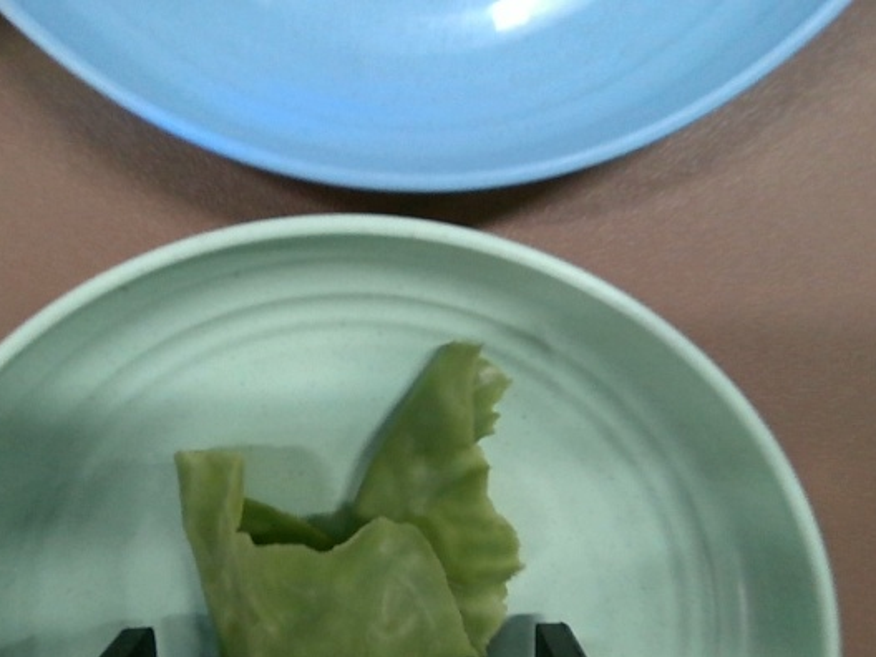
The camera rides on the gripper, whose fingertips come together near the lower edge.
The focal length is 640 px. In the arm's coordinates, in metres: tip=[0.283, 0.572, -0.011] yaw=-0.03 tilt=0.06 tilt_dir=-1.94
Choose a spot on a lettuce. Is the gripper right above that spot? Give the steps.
Lettuce: at (355, 629)
Spot straight below the gripper: (348, 634)
Gap right in the picture ≈ 0.004 m
Gap up in the picture ≈ 0.022 m
Picture right, in the arm's axes = (cos(yaw), sin(yaw)) = (cos(-0.03), sin(-0.03)) = (1.000, -0.030)
Picture up, in the arm's axes = (-sin(yaw), cos(yaw)) = (0.030, 1.000)
Move = gap right × picture right + gap up × picture up = 0.004 × (1.000, -0.030) + 0.022 × (0.030, 1.000) = (0.005, 0.022) m
Target = tip + move = (0.283, 0.572) + (0.005, 0.022) = (0.288, 0.594) m
Length of the move = √(0.005² + 0.022²) = 0.023 m
Lined up (within 0.02 m)? 0.023 ≥ 0.02, so no
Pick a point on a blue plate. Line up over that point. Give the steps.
Blue plate: at (395, 95)
Spot straight below the gripper: (348, 634)
Gap right in the picture ≈ 0.013 m
Gap up in the picture ≈ 0.124 m
Picture right, in the arm's axes = (cos(yaw), sin(yaw)) = (cos(-0.03), sin(-0.03)) = (1.000, -0.030)
Picture up, in the arm's axes = (-sin(yaw), cos(yaw)) = (0.030, 1.000)
Move = gap right × picture right + gap up × picture up = 0.013 × (1.000, -0.030) + 0.124 × (0.030, 1.000) = (0.017, 0.124) m
Target = tip + move = (0.283, 0.572) + (0.017, 0.124) = (0.300, 0.696) m
Length of the move = √(0.017² + 0.124²) = 0.125 m
Already lined up (within 0.02 m)? 0.125 ≥ 0.02, so no
